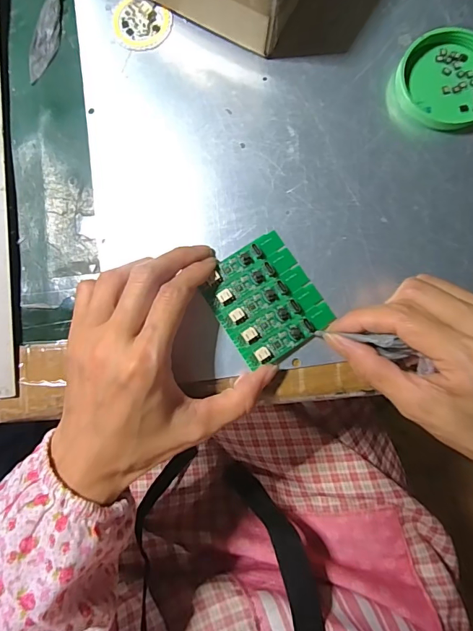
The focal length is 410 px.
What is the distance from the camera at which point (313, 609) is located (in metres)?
0.337

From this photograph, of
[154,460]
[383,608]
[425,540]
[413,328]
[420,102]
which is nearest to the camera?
[413,328]

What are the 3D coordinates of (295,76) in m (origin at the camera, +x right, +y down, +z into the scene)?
(0.041, -0.165, 0.269)

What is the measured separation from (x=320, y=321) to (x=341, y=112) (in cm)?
14.1

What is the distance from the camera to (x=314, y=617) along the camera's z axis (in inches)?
13.21

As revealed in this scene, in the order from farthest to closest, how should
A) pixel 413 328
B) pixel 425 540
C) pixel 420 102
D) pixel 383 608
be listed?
1. pixel 425 540
2. pixel 383 608
3. pixel 420 102
4. pixel 413 328

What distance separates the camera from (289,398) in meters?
0.272

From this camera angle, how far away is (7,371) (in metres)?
0.264

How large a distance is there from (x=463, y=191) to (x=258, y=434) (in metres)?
0.274

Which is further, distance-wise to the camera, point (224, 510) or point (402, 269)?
point (224, 510)

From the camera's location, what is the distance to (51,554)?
0.220 metres

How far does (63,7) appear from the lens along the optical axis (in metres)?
0.272

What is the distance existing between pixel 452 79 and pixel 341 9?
0.294ft

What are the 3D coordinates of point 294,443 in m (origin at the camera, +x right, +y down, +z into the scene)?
(0.052, 0.116, 0.406)

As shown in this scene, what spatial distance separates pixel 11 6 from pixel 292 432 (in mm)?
423

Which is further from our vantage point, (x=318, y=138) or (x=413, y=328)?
(x=318, y=138)

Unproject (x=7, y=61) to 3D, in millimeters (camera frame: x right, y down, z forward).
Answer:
(-166, -184, 268)

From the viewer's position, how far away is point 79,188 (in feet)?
0.901

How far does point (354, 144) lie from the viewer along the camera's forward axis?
26.8cm

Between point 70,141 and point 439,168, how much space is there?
0.252 m

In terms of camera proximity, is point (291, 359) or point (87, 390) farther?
point (291, 359)

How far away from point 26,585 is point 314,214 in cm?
26.0

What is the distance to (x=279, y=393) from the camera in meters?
0.270
